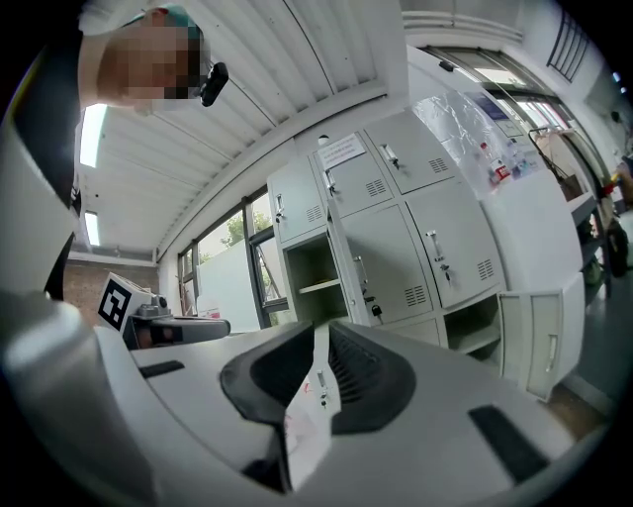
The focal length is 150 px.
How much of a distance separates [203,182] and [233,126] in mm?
1037

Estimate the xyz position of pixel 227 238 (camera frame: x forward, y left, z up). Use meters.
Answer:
(2.223, 1.495, 0.200)

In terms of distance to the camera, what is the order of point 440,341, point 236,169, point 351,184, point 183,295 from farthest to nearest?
point 183,295
point 236,169
point 351,184
point 440,341

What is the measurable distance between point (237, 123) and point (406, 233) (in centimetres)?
193.0

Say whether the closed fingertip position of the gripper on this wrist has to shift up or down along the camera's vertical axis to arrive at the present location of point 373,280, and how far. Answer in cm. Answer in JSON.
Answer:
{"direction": "down", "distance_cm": 6.1}

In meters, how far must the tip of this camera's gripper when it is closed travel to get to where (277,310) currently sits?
1.629

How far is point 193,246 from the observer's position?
265.5 cm

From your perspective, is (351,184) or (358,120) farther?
(358,120)

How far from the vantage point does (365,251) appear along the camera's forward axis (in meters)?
0.563

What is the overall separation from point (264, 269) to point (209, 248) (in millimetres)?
1575

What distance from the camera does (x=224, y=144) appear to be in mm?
1392

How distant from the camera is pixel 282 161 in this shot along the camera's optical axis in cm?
163.6

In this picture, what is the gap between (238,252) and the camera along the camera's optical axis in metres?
2.017

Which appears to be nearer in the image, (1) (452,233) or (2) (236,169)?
(1) (452,233)

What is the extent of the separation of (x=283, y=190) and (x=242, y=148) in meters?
1.459

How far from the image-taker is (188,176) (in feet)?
5.165

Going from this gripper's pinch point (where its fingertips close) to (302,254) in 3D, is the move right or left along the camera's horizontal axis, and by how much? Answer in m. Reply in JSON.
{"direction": "left", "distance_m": 0.099}

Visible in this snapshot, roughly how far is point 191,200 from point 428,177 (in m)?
3.063

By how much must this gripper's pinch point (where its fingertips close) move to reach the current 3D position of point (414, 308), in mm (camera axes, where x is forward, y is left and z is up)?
(359, -350, -156)

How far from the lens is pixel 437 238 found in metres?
0.458

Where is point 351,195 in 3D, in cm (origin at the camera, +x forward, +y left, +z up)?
(61.4, -13.8, 23.5)

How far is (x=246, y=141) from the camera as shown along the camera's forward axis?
1.478 metres

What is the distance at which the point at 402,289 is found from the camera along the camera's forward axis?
49.2 centimetres

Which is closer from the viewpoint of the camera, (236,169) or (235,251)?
(236,169)

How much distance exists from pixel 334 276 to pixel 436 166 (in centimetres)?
84.5

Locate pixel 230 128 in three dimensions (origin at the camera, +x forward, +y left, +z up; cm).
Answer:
(124.4, 98.4, 135.8)

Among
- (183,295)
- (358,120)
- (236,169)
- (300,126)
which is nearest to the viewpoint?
(358,120)
